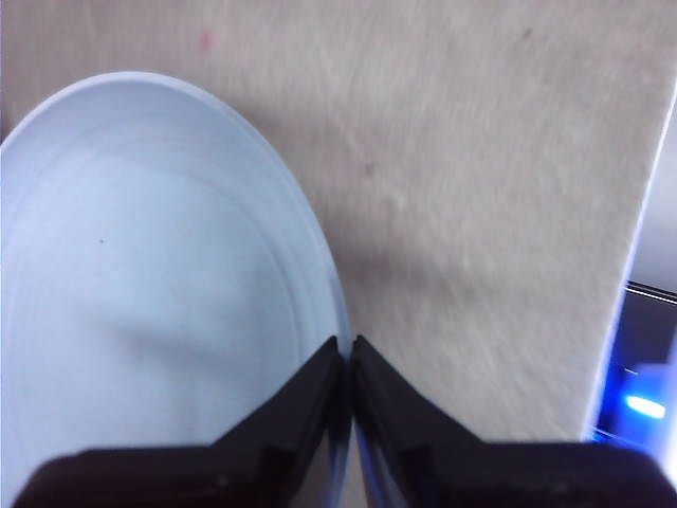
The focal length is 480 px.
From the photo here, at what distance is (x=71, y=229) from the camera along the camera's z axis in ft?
0.632

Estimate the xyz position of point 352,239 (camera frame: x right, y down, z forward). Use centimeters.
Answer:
(0.3, -0.8, 25.2)

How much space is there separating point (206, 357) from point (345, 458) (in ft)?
0.251

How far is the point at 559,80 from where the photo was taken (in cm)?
23.7

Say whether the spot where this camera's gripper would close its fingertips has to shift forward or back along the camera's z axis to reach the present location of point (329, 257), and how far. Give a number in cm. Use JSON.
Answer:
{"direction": "forward", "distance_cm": 3.3}

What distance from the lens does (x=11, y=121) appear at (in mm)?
330

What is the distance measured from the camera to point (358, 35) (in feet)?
0.878

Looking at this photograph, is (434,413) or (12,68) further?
(12,68)

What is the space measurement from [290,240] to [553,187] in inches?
5.49

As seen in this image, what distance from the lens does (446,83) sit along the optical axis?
251 mm

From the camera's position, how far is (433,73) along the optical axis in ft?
0.832

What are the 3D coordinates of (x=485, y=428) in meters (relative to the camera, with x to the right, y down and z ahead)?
(0.065, 0.081, 0.225)

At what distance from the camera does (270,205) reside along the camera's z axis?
0.164 meters

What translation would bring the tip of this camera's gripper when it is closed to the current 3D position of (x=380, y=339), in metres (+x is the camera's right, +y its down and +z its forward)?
(0.016, 0.013, 0.120)

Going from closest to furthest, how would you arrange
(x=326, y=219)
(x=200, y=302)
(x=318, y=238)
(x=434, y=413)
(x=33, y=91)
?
(x=434, y=413)
(x=318, y=238)
(x=200, y=302)
(x=326, y=219)
(x=33, y=91)

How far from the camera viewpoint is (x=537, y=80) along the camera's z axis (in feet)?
0.785

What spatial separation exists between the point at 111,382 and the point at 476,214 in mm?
179

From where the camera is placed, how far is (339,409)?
0.116 m

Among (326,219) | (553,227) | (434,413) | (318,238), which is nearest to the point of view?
(434,413)

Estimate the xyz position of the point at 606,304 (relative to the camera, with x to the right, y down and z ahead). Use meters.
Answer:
(0.117, 0.022, 0.217)

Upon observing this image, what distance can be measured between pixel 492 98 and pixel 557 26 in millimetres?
47

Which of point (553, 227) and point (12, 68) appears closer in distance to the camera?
point (553, 227)

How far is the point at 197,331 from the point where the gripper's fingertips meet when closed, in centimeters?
8.0

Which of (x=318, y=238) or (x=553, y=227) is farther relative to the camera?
(x=553, y=227)

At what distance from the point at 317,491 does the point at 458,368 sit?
0.504 feet

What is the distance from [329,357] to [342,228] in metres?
0.145

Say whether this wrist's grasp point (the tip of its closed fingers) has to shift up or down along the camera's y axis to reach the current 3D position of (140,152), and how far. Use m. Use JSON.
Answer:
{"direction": "up", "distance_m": 0.067}
